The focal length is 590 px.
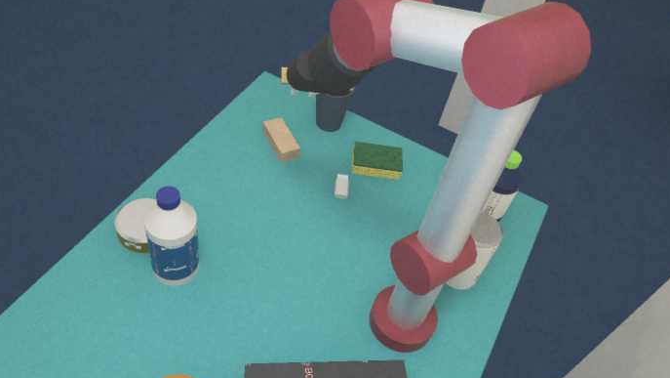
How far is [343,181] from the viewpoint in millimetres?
1023

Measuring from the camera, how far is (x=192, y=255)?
0.830m

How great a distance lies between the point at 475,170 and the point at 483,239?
0.921 feet

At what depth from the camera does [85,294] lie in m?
0.830

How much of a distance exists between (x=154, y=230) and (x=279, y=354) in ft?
0.787

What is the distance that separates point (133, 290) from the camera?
84.5cm

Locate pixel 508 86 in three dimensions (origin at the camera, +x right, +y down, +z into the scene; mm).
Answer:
(142, -84, 490)

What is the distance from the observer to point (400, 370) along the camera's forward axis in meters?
0.746

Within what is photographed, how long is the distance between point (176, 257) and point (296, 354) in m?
0.213

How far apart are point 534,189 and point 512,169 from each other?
1.363 meters

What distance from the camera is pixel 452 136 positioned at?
235.1 centimetres

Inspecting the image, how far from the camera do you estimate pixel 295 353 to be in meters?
0.820

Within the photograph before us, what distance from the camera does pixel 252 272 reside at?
89.4cm

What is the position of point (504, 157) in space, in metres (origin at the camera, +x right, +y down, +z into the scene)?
(0.163, -0.030, 0.574)

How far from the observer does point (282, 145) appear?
3.413ft

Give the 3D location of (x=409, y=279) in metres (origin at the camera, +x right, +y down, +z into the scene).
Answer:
(0.091, 0.112, 0.731)
